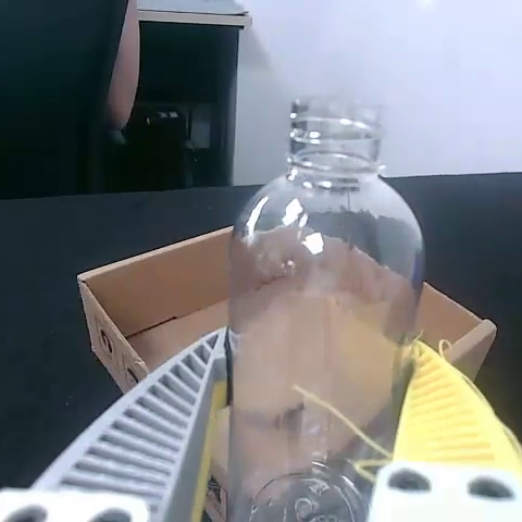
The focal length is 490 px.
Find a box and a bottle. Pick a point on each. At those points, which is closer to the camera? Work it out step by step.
Box: pixel (154, 301), depth ≈ 29.4 cm
Bottle: pixel (328, 245), depth ≈ 9.4 cm
Depths: 9.4 < 29.4
Closer: bottle
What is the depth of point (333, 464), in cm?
10.4
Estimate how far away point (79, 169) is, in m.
0.679
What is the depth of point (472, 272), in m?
0.407
